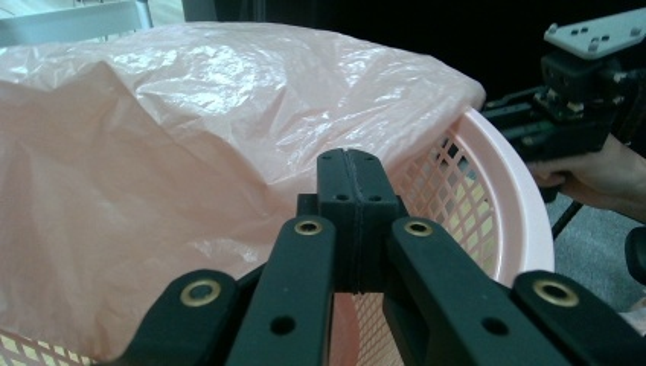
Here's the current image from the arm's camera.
Prompt: What's the distance from my viewpoint to the point at (73, 31)?
A. 0.860 metres
B. 1.579 metres
C. 0.469 metres
D. 0.255 metres
Response: B.

Prompt: depth from camera for the point at (398, 247)
A. 0.072 metres
B. 0.126 metres
C. 0.041 metres
D. 0.023 metres
Response: A.

Prompt: In this picture, how far from the camera is the point at (378, 203)?
A. 0.153 metres
B. 0.086 metres
Response: B.

Prompt: Would you say the point at (598, 281) is behind the point at (300, 279), depth-wise, from the camera's view?
A. Yes
B. No
Response: A.

Prompt: How much is the distance from the point at (73, 31) to the point at (398, 247)?
A. 0.271 metres
B. 2.075 metres
C. 0.534 metres
D. 1.053 metres
Response: B.

Prompt: camera to the point at (630, 179) longer than camera to the point at (559, 263)?
A. Yes
B. No
Response: B.

Prompt: How far is it from the point at (598, 281) over to the point at (630, 179)?
A. 1.313 metres
B. 0.615 metres
Response: A.

